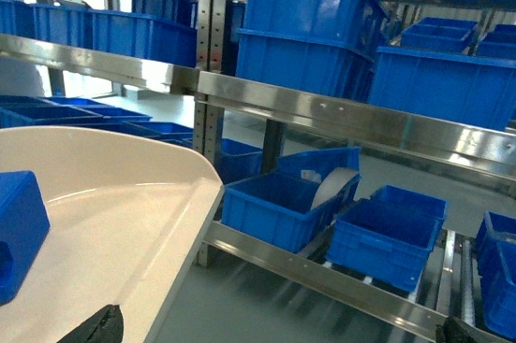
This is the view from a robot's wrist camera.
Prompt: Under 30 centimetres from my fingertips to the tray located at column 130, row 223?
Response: Yes

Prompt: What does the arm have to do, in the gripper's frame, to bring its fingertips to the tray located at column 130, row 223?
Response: Left: 9.4 centimetres / down: 7.6 centimetres / forward: 17.4 centimetres

